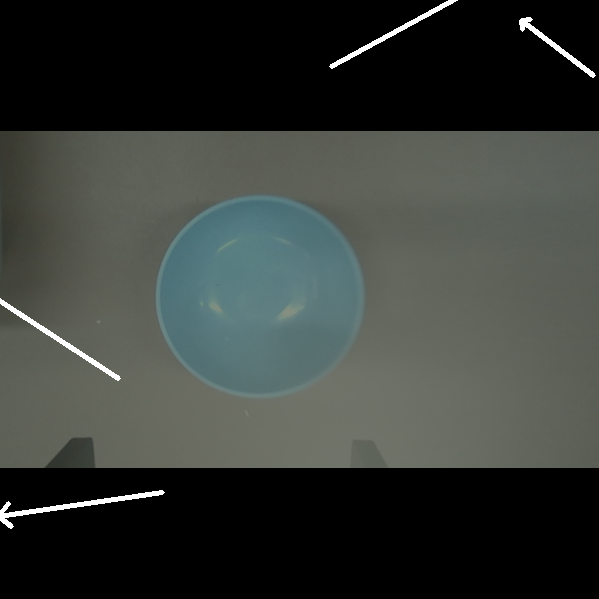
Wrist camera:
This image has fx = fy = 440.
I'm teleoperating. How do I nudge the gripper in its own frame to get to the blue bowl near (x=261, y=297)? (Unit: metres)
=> right by 0.019 / up by 0.050 / forward by 0.168
